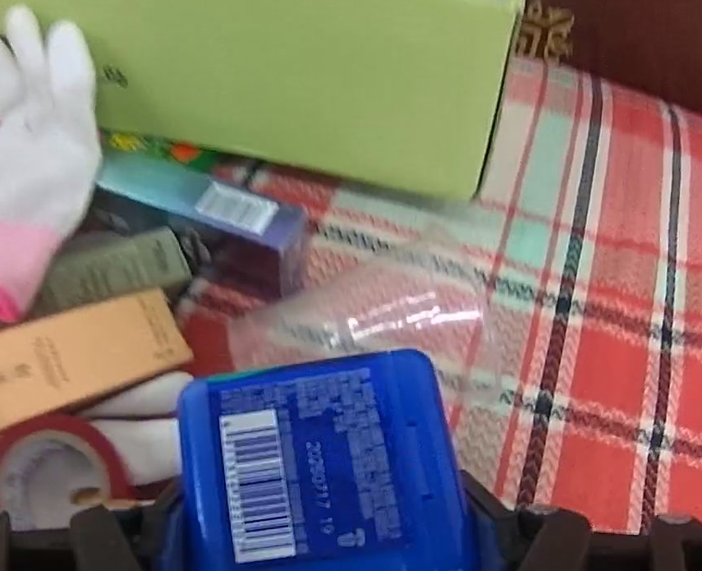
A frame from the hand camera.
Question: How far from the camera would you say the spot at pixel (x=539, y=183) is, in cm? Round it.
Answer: ~29 cm.

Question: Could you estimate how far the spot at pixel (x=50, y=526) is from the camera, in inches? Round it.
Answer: ~6 in.

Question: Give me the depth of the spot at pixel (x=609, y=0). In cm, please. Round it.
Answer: ~31 cm.

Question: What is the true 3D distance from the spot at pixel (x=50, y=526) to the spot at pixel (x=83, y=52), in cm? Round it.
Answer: ~18 cm.

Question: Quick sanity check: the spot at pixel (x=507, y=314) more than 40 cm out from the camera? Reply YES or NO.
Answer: NO.

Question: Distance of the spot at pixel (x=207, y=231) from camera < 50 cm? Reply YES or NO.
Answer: YES.

